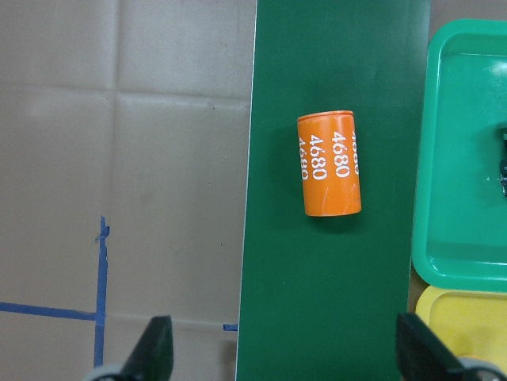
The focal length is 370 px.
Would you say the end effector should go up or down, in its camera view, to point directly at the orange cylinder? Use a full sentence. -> To point right at the orange cylinder, the image-frame shift for the gripper is up.
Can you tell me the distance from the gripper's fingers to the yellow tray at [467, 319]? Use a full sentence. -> The distance separating the yellow tray from the fingertips is 32.5 centimeters.
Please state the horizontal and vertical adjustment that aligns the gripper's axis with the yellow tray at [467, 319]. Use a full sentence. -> To line the gripper up with the yellow tray at [467, 319] in its own frame, it should move 21.5 centimeters right and 10.1 centimeters down.
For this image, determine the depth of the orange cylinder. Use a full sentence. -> From the viewpoint of this photo, the orange cylinder is 28.7 centimeters away.
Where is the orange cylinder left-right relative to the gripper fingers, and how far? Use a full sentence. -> Lining my fingers up with the orange cylinder takes a sideways move of 4.5 centimeters right.
